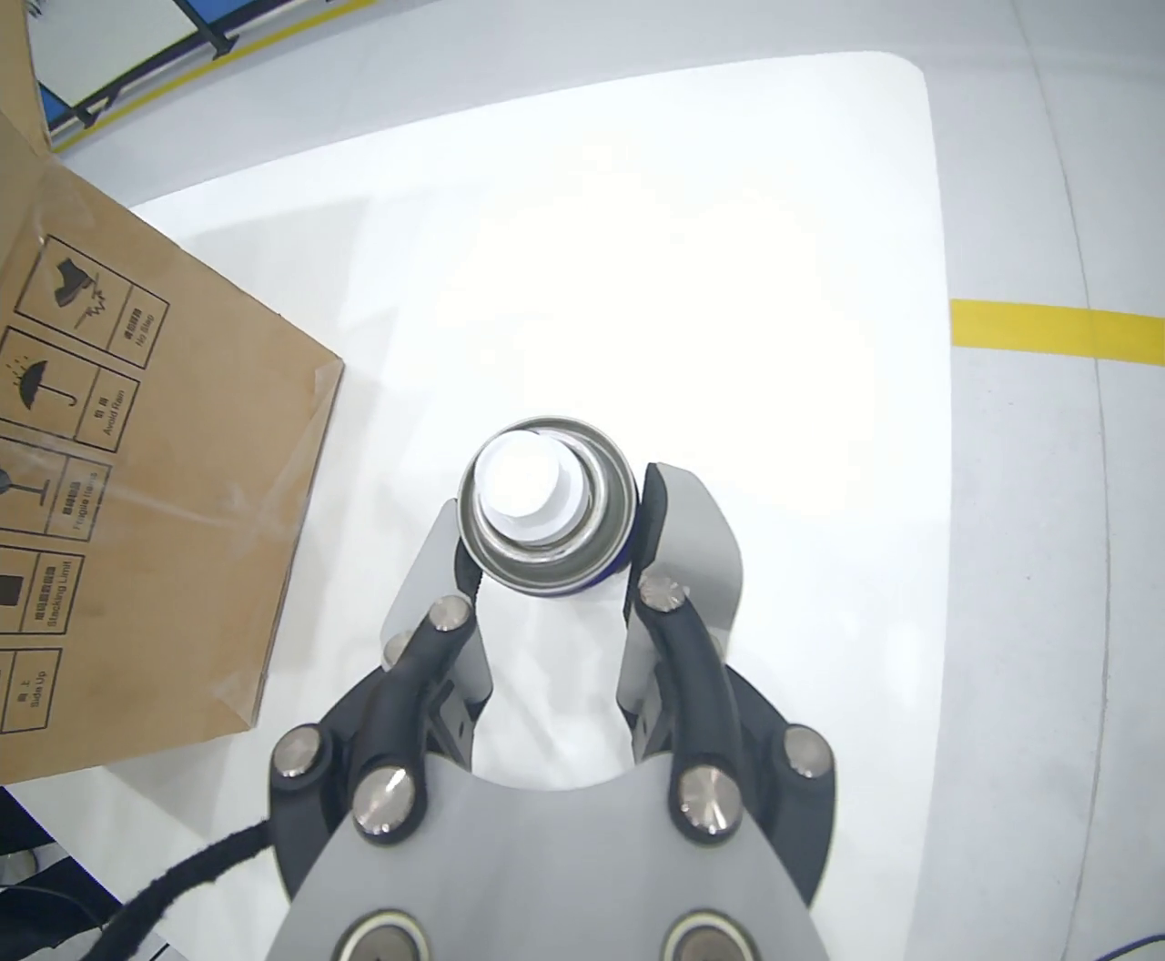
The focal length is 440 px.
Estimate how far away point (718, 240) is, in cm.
21.8
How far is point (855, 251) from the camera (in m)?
0.195
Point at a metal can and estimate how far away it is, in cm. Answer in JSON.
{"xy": [548, 499], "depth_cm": 8.9}
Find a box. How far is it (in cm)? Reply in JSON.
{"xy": [164, 411], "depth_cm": 18.6}
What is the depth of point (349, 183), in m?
0.318
